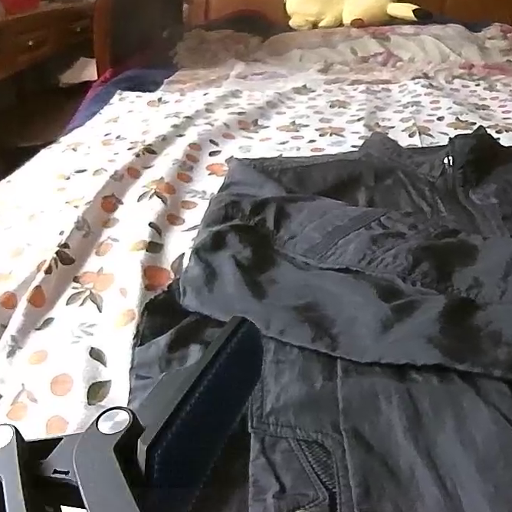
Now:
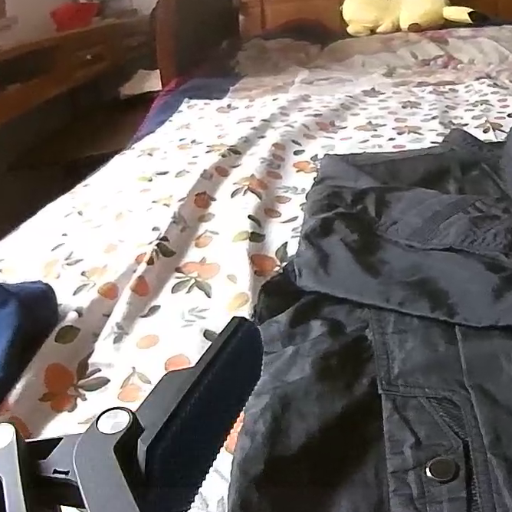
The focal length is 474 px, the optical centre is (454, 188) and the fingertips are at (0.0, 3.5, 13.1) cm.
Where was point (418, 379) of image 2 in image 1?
[290, 417]
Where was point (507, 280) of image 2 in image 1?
[400, 309]
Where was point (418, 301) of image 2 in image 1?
[301, 329]
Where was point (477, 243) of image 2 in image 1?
[375, 264]
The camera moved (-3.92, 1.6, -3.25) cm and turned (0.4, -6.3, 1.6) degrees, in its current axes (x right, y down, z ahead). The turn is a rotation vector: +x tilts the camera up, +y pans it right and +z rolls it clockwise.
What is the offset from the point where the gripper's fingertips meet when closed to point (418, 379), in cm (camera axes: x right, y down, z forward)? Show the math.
In image 1: (290, 417)
Lens distortion: too large to triangulate
Estimated depth ~ 26.5 cm
Right of the camera ~ -2.1 cm
Down from the camera ~ 11.4 cm
Offset = (right, down, depth) - fingertips = (-2.1, 11.4, 26.5) - (0.0, 3.5, 13.1) = (-2.1, 7.9, 13.4) cm
Between the fingers? no
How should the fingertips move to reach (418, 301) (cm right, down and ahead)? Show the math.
In image 1: (301, 329)
Lens distortion: too large to triangulate
Estimated depth ~ 32.5 cm
Right of the camera ~ -2.5 cm
Down from the camera ~ 8.0 cm
Offset = (right, down, depth) - fingertips = (-2.5, 8.0, 32.5) - (0.0, 3.5, 13.1) = (-2.5, 4.5, 19.4) cm
Between the fingers? no
